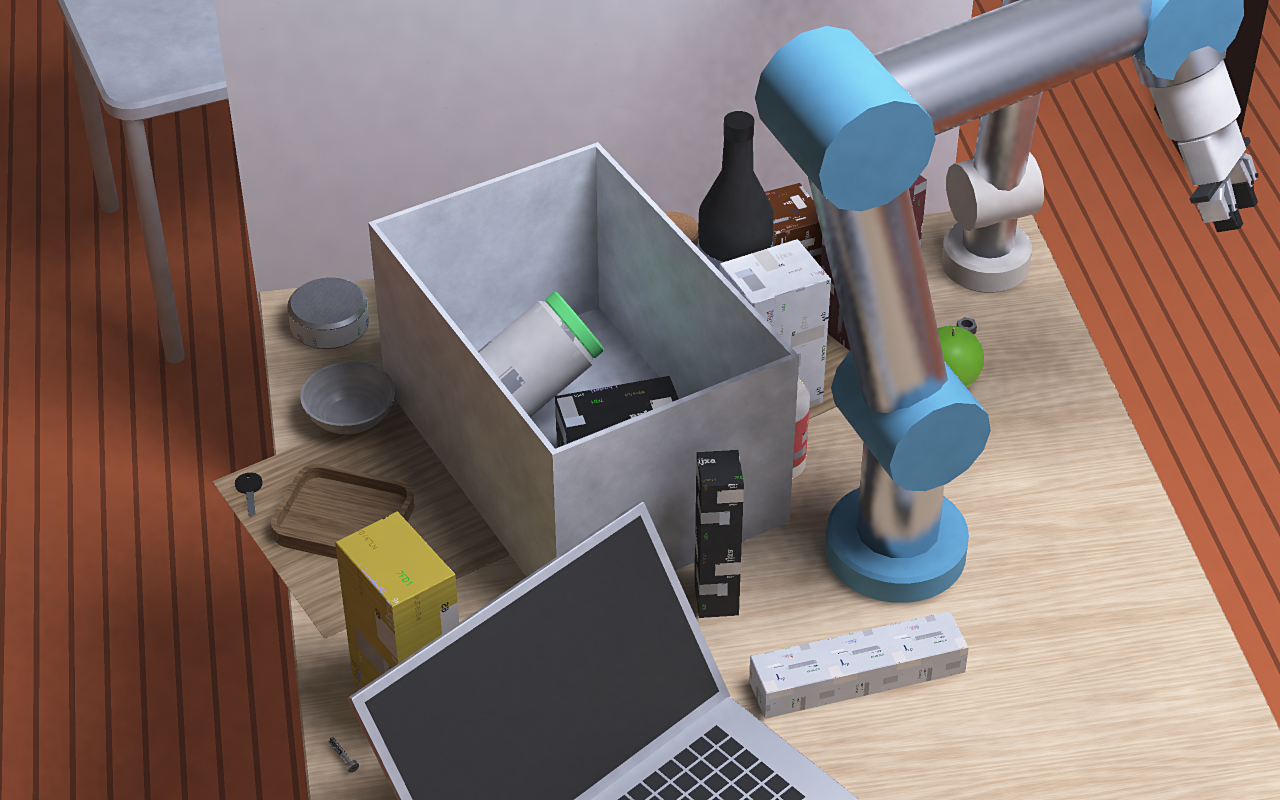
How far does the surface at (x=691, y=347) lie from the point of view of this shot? 242 cm
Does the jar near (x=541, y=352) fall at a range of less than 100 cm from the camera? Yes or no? no
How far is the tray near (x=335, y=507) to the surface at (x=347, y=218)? 65 cm
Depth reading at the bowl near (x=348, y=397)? 250 cm
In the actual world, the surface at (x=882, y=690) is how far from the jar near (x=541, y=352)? 47 cm
